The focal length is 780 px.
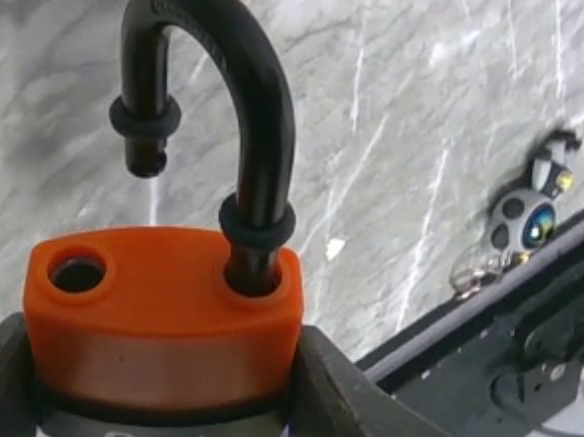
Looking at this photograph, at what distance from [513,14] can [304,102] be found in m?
0.09

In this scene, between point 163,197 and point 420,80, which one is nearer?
point 163,197

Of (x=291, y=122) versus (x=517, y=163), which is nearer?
(x=291, y=122)

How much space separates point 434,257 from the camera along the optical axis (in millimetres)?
346

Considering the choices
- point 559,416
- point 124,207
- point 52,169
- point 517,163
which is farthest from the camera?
point 559,416

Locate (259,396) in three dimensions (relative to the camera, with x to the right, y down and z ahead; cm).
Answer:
(-0.5, 2.8, 12.0)

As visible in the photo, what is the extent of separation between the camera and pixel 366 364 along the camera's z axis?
1.202 feet

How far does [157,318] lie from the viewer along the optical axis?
110 mm

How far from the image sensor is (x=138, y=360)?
4.36 inches

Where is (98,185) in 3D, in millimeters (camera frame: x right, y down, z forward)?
(-58, -10, 230)

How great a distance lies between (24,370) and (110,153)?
0.387ft

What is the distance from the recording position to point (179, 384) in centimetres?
11.4

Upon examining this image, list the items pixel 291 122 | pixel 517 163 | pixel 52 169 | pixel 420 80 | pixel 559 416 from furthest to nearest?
pixel 559 416 > pixel 517 163 > pixel 420 80 > pixel 52 169 > pixel 291 122

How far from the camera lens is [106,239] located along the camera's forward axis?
0.12 meters

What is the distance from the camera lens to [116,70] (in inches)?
8.44

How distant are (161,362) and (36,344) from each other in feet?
0.07

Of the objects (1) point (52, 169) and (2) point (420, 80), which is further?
(2) point (420, 80)

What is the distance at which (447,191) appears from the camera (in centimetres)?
32.7

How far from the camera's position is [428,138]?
0.997ft

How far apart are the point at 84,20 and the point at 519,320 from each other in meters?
0.29

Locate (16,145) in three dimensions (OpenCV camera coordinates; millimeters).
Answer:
(-76, -20, 208)

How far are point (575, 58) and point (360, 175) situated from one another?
4.24 inches

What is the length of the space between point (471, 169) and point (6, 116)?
19.6 cm
